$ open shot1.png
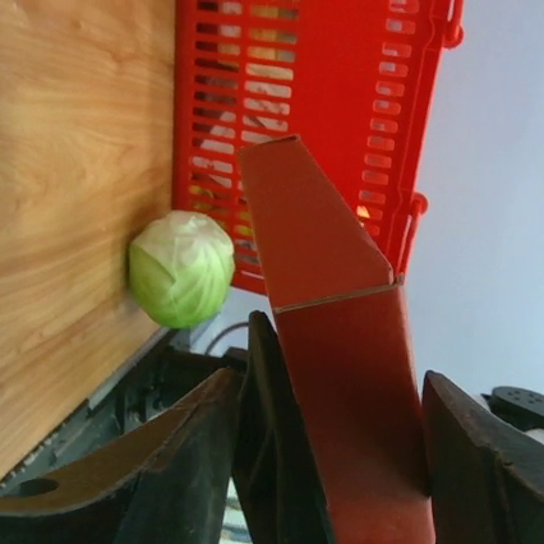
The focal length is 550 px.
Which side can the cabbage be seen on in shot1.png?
left
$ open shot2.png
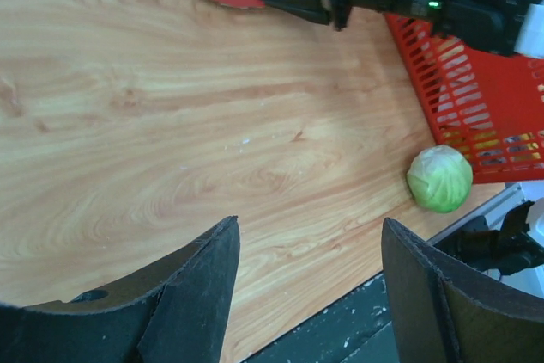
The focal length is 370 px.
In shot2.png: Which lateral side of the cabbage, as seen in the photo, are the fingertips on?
left
